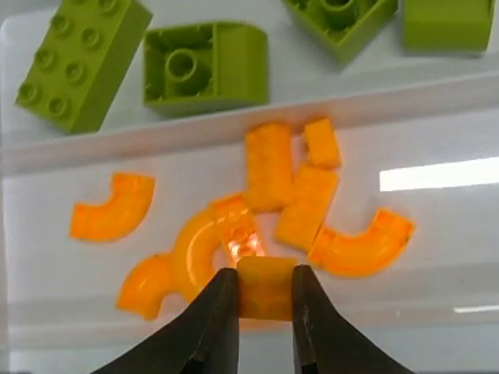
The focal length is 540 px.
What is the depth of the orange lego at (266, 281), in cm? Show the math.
True size: about 1.7 cm
Endpoints: (266, 256), (266, 320)
Size in the image = 320 - 256 = 64 px
Distance from the camera = focal length * true size / size in the image = 540 * 1.7 / 64 = 14.3 cm
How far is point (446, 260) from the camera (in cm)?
20.4
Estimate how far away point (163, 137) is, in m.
0.216
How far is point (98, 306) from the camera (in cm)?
23.5
